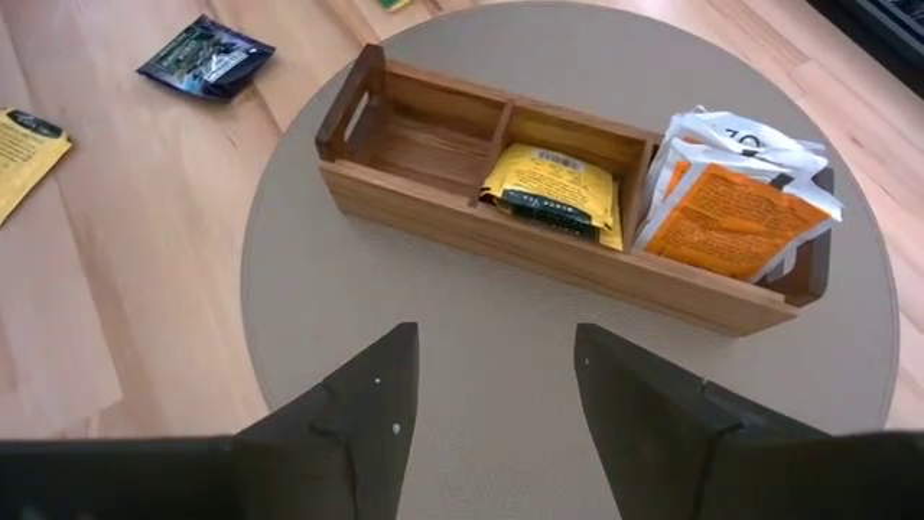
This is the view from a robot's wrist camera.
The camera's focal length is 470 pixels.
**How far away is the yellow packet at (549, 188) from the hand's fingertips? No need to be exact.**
roughly 5 in

